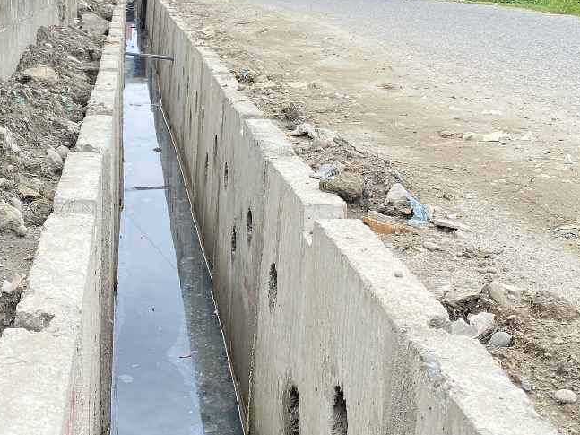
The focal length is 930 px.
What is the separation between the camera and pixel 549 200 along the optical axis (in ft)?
12.0

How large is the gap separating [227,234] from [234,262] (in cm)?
36

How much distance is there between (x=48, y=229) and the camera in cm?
277

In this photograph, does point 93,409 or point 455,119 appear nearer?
point 93,409

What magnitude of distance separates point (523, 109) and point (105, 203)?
2.53m

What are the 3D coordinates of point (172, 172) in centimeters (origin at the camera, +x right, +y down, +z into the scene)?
(-111, -42, 873)

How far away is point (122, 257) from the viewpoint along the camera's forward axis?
646 centimetres

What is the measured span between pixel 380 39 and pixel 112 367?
16.8 ft

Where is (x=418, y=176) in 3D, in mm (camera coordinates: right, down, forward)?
(535, -177, 3979)

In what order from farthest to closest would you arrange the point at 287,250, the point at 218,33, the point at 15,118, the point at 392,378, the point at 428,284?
1. the point at 218,33
2. the point at 15,118
3. the point at 287,250
4. the point at 428,284
5. the point at 392,378

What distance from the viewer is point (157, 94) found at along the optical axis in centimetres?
1296

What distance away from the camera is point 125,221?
7245 millimetres

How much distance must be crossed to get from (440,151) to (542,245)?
1.30 meters

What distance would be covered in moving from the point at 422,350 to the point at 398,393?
18cm

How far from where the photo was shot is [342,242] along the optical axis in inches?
109

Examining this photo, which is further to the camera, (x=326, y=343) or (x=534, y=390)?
(x=326, y=343)

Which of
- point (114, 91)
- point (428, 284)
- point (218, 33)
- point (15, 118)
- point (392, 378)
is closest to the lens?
point (392, 378)

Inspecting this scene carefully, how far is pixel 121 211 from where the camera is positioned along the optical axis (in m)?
7.21

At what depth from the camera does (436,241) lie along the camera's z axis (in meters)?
3.23

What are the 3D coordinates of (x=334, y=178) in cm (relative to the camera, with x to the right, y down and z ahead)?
(17, -15, 353)

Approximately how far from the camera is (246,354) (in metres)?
4.46

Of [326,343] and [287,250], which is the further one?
[287,250]

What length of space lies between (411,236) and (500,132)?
5.45 feet
